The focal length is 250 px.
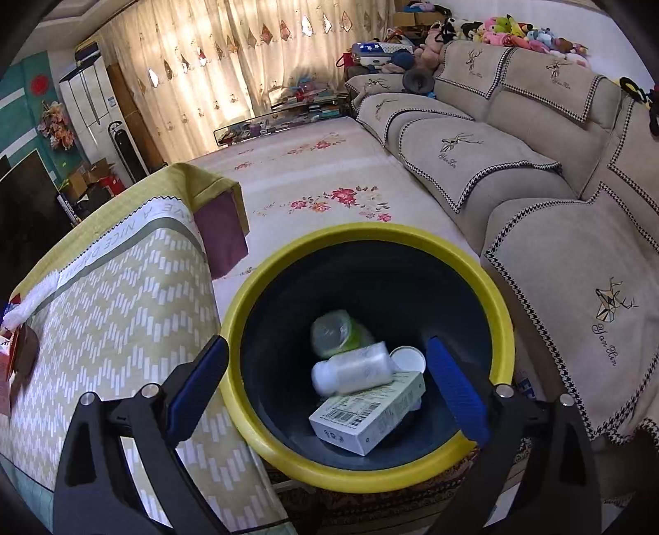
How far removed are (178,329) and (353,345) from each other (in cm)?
18.8

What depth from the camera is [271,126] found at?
204.4 cm

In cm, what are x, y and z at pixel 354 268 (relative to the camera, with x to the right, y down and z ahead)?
(2.8, -0.1, 26.4)

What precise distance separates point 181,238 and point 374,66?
208.3 centimetres

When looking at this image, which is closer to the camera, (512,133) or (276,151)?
(512,133)

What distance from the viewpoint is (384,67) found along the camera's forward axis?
1465 mm

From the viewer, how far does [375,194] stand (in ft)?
3.623

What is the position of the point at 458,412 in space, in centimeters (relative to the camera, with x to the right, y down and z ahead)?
(4.7, 5.2, 7.2)

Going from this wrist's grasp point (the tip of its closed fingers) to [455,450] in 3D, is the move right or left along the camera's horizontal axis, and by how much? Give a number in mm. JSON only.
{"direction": "right", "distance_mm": 76}

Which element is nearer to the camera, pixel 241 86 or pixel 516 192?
pixel 516 192

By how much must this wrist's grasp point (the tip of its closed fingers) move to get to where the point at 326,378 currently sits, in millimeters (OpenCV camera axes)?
(-2, 84, 131)

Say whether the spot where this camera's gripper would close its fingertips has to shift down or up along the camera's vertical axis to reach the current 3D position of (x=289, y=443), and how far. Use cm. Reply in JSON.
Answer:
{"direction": "down", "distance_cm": 9.3}

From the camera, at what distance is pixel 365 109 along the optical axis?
1492 mm

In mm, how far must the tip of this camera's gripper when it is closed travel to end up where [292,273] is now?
128

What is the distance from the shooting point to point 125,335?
0.487 feet

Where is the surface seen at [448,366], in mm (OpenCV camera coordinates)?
(48, 38, 87)

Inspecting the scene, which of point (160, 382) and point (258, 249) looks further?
point (258, 249)

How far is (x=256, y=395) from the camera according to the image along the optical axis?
7.24 inches

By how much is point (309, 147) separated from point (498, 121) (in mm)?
1242

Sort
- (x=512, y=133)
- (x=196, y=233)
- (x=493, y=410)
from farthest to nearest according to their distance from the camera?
(x=512, y=133)
(x=196, y=233)
(x=493, y=410)

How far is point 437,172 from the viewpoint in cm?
84.9

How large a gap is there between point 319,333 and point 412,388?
0.408 feet

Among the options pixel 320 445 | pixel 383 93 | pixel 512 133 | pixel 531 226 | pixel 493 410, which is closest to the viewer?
pixel 493 410

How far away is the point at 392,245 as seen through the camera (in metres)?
0.246

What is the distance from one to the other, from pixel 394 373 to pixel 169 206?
0.336 metres

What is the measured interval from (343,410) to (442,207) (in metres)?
0.965

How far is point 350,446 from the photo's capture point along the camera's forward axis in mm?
193
